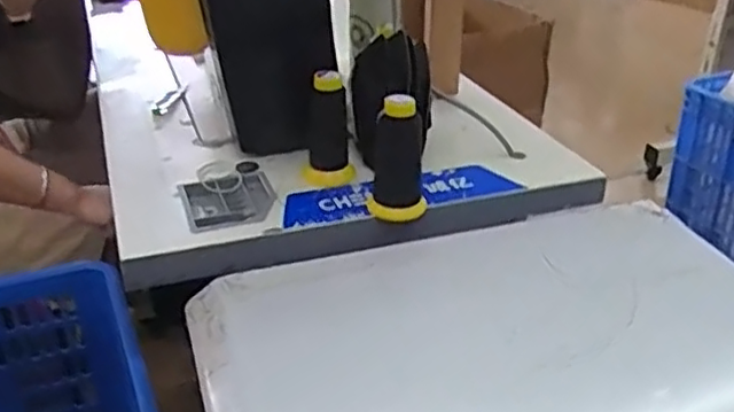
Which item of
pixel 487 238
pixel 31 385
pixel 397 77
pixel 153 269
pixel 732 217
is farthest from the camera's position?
pixel 732 217

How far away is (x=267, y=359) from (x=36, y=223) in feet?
1.455

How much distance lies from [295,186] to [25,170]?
379mm

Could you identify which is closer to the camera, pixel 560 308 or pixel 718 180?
pixel 560 308

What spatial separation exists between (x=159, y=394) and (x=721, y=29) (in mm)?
1726

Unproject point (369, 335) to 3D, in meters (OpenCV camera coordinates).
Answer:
(0.003, 0.133, 0.771)

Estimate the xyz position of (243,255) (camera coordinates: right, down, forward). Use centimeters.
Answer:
(-11.9, 4.7, 72.0)

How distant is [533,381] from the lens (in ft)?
2.810

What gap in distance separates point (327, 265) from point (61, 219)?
0.468 m

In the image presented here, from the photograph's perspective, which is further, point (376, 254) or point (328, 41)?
point (328, 41)

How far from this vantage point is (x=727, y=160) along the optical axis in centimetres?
133.6

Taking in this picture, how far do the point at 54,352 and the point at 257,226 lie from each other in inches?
16.19

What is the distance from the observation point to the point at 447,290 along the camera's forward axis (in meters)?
0.775

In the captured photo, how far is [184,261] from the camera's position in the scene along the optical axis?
0.706m

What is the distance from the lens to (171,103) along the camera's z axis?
3.371 ft

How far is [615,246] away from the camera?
78.0 cm

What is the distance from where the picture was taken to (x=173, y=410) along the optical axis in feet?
5.140

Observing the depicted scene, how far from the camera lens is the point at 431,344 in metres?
0.800

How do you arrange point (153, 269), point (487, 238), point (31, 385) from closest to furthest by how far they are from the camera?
1. point (153, 269)
2. point (487, 238)
3. point (31, 385)

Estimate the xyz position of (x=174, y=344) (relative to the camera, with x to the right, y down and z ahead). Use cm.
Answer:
(-43.4, 31.4, 168.8)

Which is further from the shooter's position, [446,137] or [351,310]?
[446,137]

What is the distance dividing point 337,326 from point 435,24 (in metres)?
0.440

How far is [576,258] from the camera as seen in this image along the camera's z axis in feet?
2.629
